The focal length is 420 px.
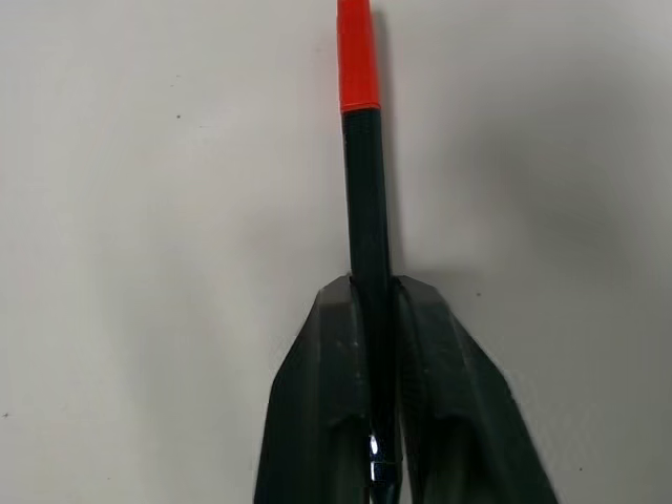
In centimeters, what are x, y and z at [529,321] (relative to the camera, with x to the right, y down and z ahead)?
(4.7, 1.7, 10.1)

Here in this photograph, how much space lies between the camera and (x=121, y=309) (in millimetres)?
108

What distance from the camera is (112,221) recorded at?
0.11 meters

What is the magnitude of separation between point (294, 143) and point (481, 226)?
54 millimetres

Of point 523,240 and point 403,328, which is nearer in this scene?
point 403,328

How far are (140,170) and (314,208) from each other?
51 millimetres

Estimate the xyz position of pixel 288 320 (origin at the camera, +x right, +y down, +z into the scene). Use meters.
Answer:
(-0.012, 0.017, 0.104)

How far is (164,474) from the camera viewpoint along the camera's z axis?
3.93 inches

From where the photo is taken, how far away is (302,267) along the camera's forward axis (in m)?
0.11

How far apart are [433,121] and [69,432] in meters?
0.12

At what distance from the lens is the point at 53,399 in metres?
0.10

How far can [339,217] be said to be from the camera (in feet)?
0.35

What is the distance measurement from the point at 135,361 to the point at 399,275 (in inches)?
2.78

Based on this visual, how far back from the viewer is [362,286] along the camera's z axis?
0.10 meters

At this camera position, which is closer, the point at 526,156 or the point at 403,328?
the point at 403,328

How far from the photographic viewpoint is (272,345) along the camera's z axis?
0.10 m

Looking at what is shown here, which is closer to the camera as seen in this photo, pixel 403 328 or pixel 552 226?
pixel 403 328

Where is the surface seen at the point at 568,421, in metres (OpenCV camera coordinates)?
(0.054, 0.039, 0.096)

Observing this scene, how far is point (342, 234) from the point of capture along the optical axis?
10.6 cm

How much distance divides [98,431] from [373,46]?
0.12 m

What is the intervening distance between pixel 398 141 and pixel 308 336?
6.3 cm
